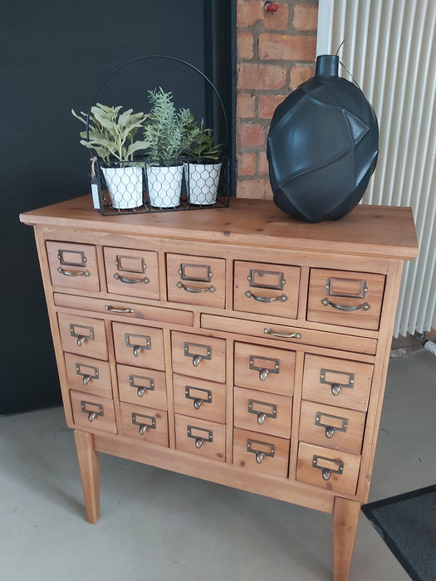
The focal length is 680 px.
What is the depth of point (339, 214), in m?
1.508
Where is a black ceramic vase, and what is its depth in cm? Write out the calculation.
Position in the image: (321, 146)
Opposite edges: (311, 221), (335, 56)
Size in pixels = sqrt((335 - 311)^2 + (221 - 56)^2) = 167 px
Physical size ≈ 35.5 cm
Distance = focal length * physical size / size in pixels = 680 * 35.5 / 167 = 144.6 cm
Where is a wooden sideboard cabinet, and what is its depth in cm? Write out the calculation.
Position in the image: (227, 346)
Opposite edges: (44, 286), (383, 393)
Size in pixels = sqrt((383 - 44)^2 + (393 - 286)^2) = 355 px
Physical size ≈ 80.8 cm
Distance = focal length * physical size / size in pixels = 680 * 80.8 / 355 = 154.8 cm
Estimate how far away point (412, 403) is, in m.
2.357
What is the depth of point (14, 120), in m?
1.994
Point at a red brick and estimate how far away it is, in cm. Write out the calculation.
Position in the image: (286, 47)
Opposite edges: (259, 46), (315, 49)
Size in pixels = sqrt((315 - 259)^2 + (49 - 46)^2) = 56 px
Physical size ≈ 17.3 cm
Distance = focal length * physical size / size in pixels = 680 * 17.3 / 56 = 210.1 cm
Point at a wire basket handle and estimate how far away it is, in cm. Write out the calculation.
Position in the image: (156, 56)
Opposite edges: (100, 85), (216, 88)
Size in pixels = sqrt((216 - 100)^2 + (88 - 85)^2) = 116 px
Physical size ≈ 28.6 cm
Distance = focal length * physical size / size in pixels = 680 * 28.6 / 116 = 167.7 cm
